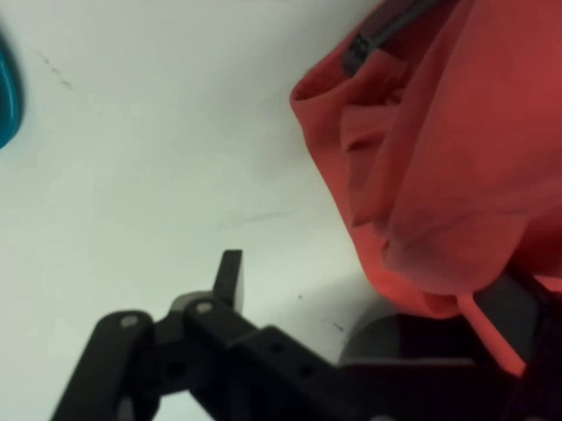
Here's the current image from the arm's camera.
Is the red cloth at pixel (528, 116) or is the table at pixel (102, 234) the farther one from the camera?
The table is deeper.
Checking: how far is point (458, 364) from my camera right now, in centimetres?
Roughly 9.7 centimetres from the viewpoint.
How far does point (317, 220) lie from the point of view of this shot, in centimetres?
Approximately 22.5 centimetres.
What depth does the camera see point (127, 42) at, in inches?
Roughly 8.4 inches.
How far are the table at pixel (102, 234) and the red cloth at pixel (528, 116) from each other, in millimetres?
About 249 millimetres.
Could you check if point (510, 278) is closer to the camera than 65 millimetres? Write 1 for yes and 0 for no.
0
